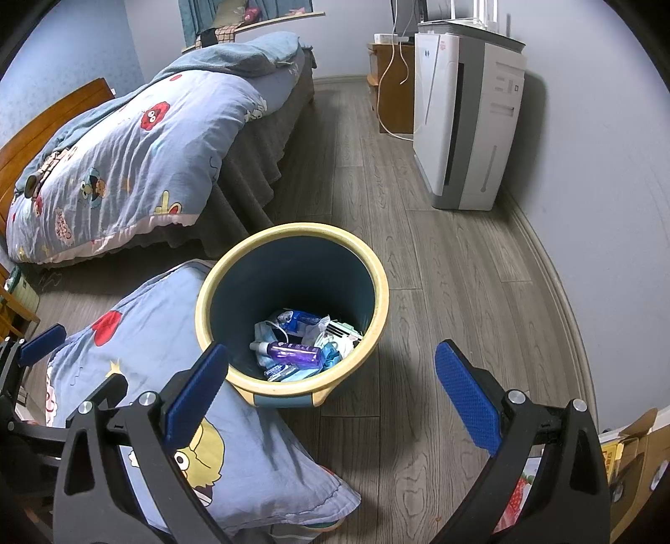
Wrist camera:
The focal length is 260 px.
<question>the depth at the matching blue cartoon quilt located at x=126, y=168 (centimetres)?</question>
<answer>Around 40.6 centimetres.</answer>
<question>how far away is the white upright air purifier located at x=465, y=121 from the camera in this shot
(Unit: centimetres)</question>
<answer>Maybe 53.3 centimetres.</answer>
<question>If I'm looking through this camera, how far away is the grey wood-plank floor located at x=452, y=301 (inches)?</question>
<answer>Depth: 22.9 inches.</answer>
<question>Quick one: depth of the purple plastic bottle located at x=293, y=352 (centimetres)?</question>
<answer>Depth: 41.0 centimetres.</answer>
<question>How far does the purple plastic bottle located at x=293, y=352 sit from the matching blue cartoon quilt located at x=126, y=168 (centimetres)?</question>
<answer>They're about 54.6 centimetres apart.</answer>
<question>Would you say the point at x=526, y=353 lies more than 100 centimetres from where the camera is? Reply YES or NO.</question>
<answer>NO</answer>
